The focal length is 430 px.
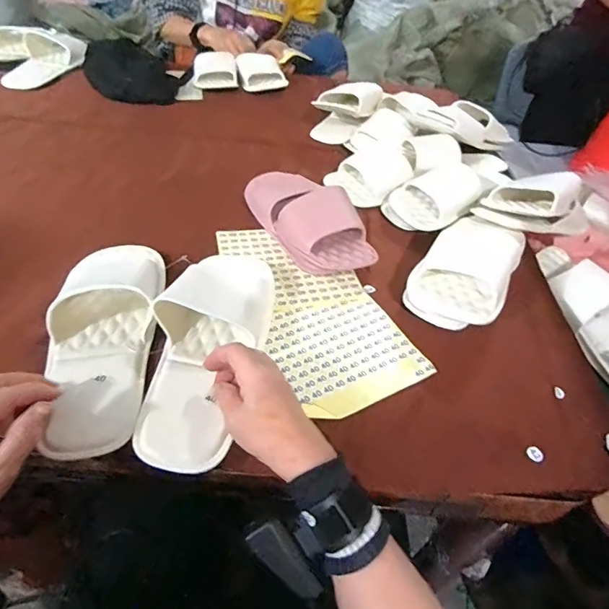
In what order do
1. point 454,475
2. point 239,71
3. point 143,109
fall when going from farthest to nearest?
point 239,71 → point 143,109 → point 454,475

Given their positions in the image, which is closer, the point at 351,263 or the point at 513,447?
the point at 513,447

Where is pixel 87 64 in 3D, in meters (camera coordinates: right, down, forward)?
(-0.466, -0.516, 0.928)

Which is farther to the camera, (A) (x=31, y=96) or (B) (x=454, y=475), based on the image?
(A) (x=31, y=96)

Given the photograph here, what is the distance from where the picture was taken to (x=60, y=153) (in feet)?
2.34

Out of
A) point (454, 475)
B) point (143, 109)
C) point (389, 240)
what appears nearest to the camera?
point (454, 475)

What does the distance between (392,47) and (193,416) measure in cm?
205.2

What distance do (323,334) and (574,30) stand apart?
1.20m

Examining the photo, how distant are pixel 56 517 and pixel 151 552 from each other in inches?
3.65

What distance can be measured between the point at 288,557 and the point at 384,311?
11.46 inches

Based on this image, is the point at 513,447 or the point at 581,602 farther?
the point at 581,602

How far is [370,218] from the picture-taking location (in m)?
0.67

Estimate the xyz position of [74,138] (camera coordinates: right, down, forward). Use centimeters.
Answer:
(-39.8, -28.8, 74.8)

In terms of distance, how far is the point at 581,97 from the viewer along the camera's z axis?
1205 millimetres

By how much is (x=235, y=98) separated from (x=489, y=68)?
1559 mm

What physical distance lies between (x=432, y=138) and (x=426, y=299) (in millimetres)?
383

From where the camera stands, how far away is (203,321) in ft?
1.58

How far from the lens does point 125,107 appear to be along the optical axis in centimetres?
84.6

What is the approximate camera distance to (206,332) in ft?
1.55

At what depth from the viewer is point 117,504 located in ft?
1.32

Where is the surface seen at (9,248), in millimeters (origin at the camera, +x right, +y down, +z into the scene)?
(-385, -73, 563)

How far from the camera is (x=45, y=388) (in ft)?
1.16

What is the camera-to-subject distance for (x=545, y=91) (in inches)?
48.68
